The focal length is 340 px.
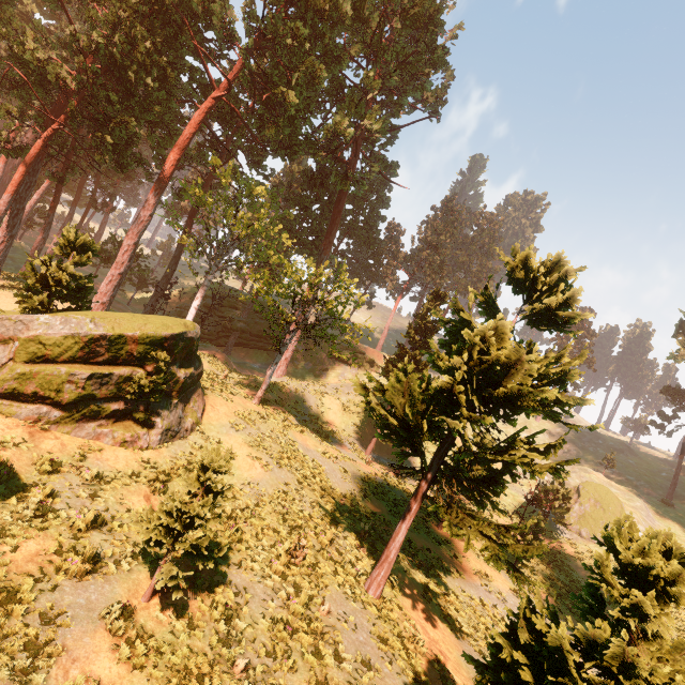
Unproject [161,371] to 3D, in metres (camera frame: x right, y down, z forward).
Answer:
(-7.28, 1.18, 13.74)

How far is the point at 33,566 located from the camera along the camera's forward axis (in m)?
7.13

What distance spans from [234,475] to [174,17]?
1242 inches

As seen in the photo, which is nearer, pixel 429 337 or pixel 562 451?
pixel 429 337

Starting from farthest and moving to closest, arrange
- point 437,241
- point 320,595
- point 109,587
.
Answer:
point 437,241
point 320,595
point 109,587

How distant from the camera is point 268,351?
45.9 meters

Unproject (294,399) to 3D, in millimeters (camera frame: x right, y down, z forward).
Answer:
(-4391, 5279, 31578)

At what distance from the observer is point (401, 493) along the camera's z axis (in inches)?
898

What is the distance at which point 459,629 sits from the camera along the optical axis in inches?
522

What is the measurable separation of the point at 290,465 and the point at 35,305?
12.2m

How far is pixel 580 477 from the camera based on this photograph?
40062 mm

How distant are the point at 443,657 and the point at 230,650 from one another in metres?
7.27

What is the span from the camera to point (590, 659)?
450cm

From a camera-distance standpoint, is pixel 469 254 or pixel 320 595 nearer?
pixel 320 595

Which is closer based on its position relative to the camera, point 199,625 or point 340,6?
point 199,625

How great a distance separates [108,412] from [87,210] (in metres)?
46.4

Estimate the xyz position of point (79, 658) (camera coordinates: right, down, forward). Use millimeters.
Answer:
(-4537, 5461, 5914)

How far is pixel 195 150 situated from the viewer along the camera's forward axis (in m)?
37.7

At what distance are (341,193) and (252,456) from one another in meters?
28.3

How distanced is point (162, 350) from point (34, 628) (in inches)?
355

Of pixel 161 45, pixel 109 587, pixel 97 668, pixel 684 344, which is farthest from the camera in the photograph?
pixel 684 344

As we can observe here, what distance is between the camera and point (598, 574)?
486 centimetres

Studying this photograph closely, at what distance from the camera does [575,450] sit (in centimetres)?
5906
